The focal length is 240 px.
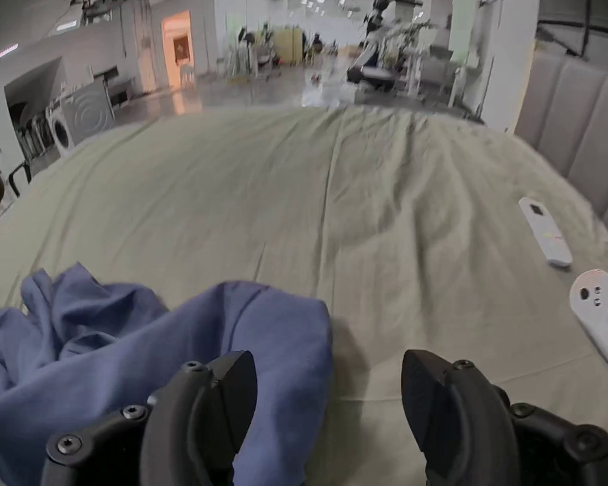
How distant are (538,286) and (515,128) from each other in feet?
2.35

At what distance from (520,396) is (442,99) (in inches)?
168.93

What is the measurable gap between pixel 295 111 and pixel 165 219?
1.621 ft

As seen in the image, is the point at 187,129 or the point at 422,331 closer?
the point at 422,331

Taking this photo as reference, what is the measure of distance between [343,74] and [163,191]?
504.9 cm

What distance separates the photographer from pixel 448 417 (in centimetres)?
5.6

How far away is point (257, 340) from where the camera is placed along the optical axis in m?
0.17

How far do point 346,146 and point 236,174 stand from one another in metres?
0.20

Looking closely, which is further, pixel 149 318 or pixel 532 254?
pixel 532 254

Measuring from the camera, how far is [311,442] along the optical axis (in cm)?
11.6

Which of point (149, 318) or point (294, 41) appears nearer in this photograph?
point (149, 318)

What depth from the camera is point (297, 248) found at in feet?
0.83

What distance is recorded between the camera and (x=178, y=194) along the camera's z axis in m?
0.34

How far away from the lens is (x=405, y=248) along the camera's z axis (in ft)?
0.80

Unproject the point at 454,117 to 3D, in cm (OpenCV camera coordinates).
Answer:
(181.8, -159.3, 236.2)

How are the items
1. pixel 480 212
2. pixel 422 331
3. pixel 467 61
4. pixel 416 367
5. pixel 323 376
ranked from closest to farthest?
pixel 416 367, pixel 323 376, pixel 422 331, pixel 480 212, pixel 467 61

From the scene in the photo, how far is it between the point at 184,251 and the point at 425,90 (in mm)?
4607

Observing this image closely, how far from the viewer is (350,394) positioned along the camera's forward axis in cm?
15.0

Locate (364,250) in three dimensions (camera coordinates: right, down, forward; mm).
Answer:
(62, 8, 245)

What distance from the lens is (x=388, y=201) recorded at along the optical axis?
30.2 centimetres

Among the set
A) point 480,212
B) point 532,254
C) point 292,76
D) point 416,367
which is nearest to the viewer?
point 416,367

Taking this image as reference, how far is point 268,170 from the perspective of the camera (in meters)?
0.37

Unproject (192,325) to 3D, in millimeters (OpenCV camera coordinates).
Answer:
(-87, 62, 170)
